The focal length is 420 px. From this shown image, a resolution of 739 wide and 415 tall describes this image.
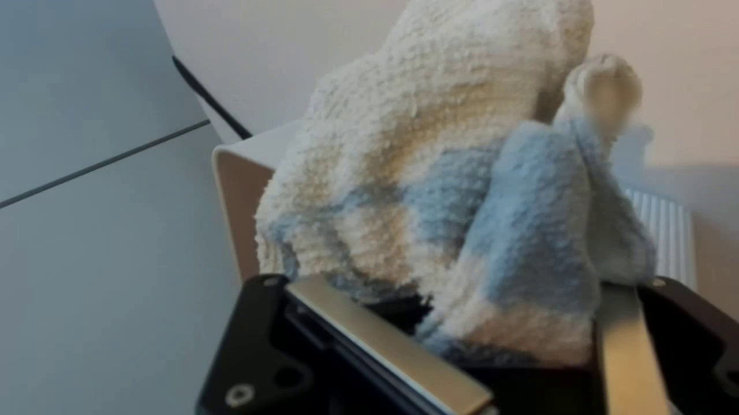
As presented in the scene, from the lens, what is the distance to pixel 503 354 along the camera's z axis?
94 millimetres

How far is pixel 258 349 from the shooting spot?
0.089 m

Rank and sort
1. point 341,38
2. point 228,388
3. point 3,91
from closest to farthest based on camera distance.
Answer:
point 228,388
point 341,38
point 3,91

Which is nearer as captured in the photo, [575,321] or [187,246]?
[575,321]

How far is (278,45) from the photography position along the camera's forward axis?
19.78 inches

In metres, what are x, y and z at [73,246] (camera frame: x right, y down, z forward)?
(-0.537, 0.068, 0.764)

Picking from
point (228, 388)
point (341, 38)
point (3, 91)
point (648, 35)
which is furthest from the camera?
point (3, 91)

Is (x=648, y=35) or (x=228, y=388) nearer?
(x=228, y=388)

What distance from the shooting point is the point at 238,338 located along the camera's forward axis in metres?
0.092

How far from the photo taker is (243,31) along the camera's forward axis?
1.744 feet

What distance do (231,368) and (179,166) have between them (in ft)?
2.835

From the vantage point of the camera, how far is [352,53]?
0.443 metres

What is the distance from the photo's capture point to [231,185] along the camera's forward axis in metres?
0.407

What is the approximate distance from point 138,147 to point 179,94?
0.135m

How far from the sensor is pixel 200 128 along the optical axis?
0.872m

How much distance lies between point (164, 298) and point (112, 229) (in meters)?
0.163

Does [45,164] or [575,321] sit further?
[45,164]

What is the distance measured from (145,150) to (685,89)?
0.845 metres

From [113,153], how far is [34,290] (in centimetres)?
27.3

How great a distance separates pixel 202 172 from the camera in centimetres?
88.2

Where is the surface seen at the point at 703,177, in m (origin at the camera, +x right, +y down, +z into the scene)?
(0.241, -0.023, 0.308)

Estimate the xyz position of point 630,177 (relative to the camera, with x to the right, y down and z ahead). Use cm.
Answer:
(20.7, -2.6, 33.9)

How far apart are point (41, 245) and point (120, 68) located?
348 mm
